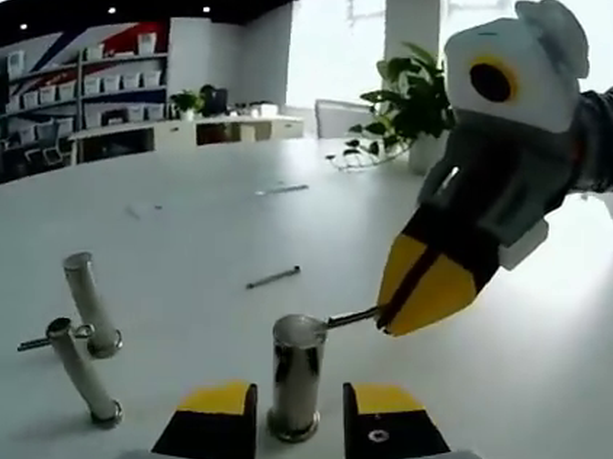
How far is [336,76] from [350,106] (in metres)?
2.012

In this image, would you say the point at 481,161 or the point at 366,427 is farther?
the point at 481,161

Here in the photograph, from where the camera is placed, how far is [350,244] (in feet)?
1.077

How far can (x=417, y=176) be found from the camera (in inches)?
28.87

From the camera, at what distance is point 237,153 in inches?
33.12

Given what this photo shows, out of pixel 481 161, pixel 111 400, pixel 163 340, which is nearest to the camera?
pixel 111 400

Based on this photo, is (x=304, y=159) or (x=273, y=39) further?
(x=273, y=39)

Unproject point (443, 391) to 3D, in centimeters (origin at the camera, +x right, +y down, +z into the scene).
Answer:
(8.2, 9.4, 15.0)

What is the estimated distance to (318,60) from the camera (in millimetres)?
3529

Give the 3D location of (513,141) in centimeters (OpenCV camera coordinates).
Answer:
(11.5, -5.0, 13.8)

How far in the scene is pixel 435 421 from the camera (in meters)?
0.131

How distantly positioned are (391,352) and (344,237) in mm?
178

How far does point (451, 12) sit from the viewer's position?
2.040 metres

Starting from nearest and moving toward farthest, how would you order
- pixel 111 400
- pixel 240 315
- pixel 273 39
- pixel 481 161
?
pixel 111 400 → pixel 481 161 → pixel 240 315 → pixel 273 39

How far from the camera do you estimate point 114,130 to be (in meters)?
2.501

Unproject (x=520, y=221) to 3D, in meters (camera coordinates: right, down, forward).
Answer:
(0.102, -0.006, 0.121)

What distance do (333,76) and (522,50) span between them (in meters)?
3.759

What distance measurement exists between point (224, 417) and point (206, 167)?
2.093 feet

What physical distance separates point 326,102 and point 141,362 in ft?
5.435

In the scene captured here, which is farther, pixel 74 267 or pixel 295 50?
pixel 295 50

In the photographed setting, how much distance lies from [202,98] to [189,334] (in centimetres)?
336.9

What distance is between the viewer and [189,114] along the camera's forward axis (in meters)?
2.914

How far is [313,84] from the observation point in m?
3.710
